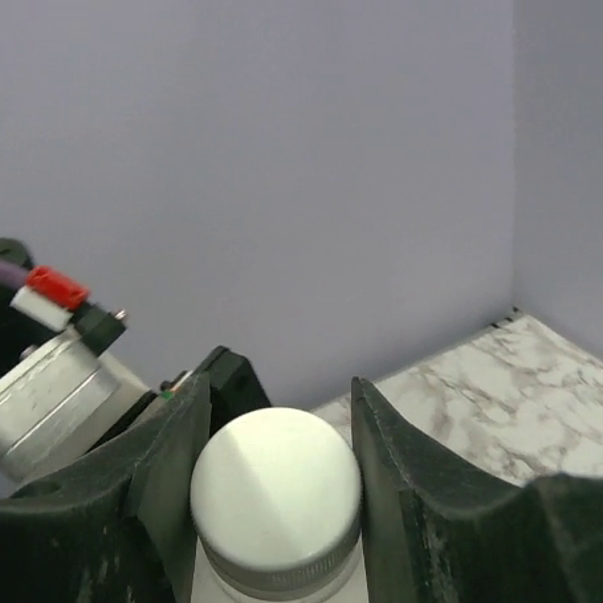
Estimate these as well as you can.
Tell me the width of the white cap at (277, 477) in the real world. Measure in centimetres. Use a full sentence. A grasp on the white cap at (277, 477) requires a jaw opening of about 3.7 cm.
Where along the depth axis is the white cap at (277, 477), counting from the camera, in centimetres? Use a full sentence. In this image, the depth of the white cap at (277, 477) is roughly 11.7 cm.
